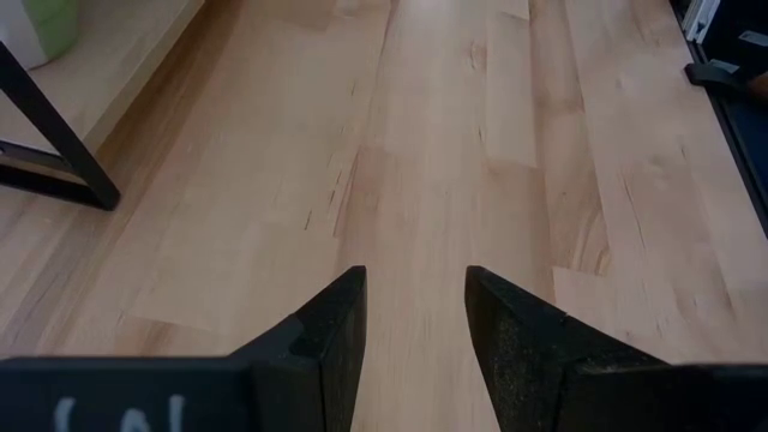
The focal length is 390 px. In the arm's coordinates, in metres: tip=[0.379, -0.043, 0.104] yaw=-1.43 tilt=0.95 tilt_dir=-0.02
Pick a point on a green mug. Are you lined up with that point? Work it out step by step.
Green mug: at (39, 22)
Where the gripper would land if lowered vertically: (360, 372)
Gap right in the image ≈ -0.166 m
Gap up in the image ≈ 0.127 m
Image right, in the arm's axes = (cos(yaw), sin(yaw)) = (cos(-1.43), sin(-1.43)) = (0.140, -0.990)
Image up, in the arm's axes = (-sin(yaw), cos(yaw)) = (0.990, 0.140)
Move = gap right × image right + gap up × image up = -0.166 × (0.140, -0.990) + 0.127 × (0.990, 0.140) = (0.102, 0.182) m
New position = tip + move = (0.379, -0.043) + (0.102, 0.182) = (0.481, 0.139) m
Distance to move = √(0.102² + 0.182²) = 0.209 m
Lined up (within 0.02 m)? 0.209 ≥ 0.02, so no
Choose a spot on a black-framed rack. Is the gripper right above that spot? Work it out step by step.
Black-framed rack: at (94, 192)
Where the gripper would land if lowered vertically: (360, 372)
Gap right in the image ≈ -0.142 m
Gap up in the image ≈ 0.073 m
Image right, in the arm's axes = (cos(yaw), sin(yaw)) = (cos(-1.43), sin(-1.43)) = (0.140, -0.990)
Image up, in the arm's axes = (-sin(yaw), cos(yaw)) = (0.990, 0.140)
Move = gap right × image right + gap up × image up = -0.142 × (0.140, -0.990) + 0.073 × (0.990, 0.140) = (0.052, 0.151) m
New position = tip + move = (0.379, -0.043) + (0.052, 0.151) = (0.431, 0.108) m
Distance to move = √(0.052² + 0.151²) = 0.160 m
Lined up (within 0.02 m)? 0.160 ≥ 0.02, so no
